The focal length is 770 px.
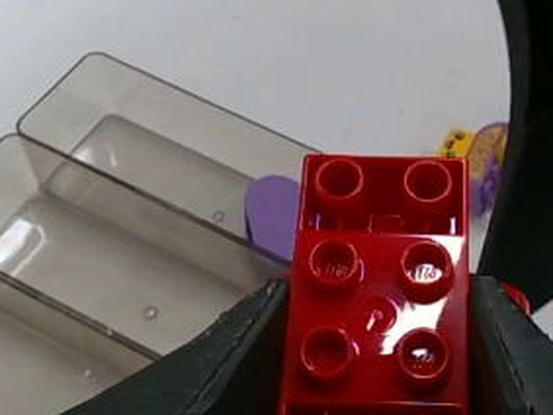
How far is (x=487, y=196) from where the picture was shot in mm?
490

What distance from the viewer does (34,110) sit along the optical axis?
0.490 m

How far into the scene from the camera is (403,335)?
12.2 centimetres

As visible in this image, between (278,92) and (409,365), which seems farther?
(278,92)

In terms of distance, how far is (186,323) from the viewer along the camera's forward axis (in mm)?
473

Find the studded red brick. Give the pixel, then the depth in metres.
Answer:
(372, 318), 0.127 metres

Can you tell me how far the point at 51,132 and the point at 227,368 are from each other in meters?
0.445

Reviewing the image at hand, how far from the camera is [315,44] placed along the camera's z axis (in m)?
0.608

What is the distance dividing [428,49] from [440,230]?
0.495 m

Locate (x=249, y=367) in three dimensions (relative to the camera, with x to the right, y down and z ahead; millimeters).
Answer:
(-3, 22, 106)

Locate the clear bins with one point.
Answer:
(71, 259)

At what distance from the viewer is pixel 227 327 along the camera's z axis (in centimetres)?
11.7

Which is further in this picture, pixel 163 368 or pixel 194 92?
pixel 194 92

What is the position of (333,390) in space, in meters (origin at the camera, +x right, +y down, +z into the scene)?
(0.009, 0.029, 0.123)

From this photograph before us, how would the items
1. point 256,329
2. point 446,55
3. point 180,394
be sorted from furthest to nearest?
point 446,55
point 256,329
point 180,394

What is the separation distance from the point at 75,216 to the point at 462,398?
42.7 centimetres

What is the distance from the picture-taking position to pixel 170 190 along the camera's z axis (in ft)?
1.729

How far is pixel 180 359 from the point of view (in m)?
0.104

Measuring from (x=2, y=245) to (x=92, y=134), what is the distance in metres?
0.098
